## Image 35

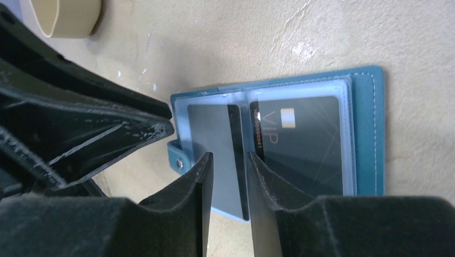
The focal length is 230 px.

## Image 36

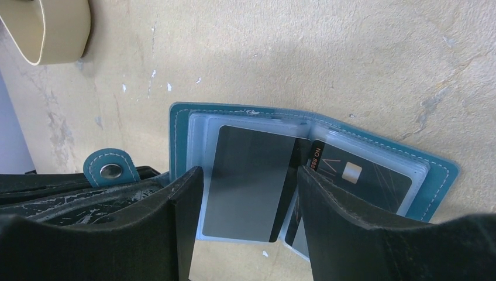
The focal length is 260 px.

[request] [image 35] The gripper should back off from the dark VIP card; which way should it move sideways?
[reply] left
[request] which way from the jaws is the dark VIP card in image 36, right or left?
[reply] right
